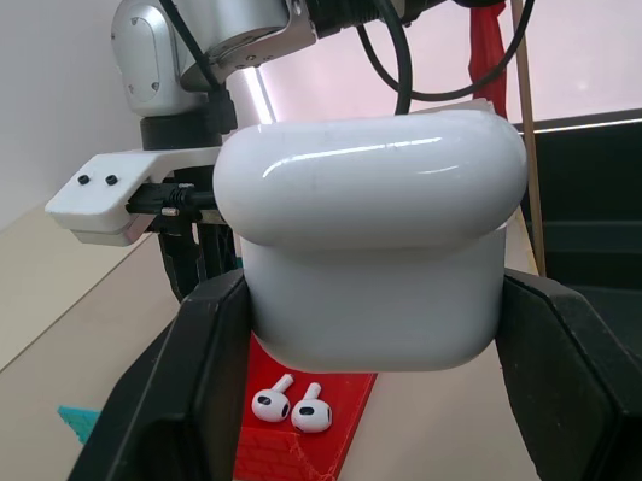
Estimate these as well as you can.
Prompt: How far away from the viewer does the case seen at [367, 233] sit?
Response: Close to 7.7 centimeters.

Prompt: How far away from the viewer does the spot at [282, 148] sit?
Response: Close to 7.6 centimeters.

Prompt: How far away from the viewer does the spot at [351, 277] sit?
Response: Close to 8.6 centimeters.

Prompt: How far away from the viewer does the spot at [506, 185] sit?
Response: Close to 7.2 centimeters.

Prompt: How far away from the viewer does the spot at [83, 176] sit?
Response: Close to 22.7 centimeters.

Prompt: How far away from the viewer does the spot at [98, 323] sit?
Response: Close to 38.6 centimeters.

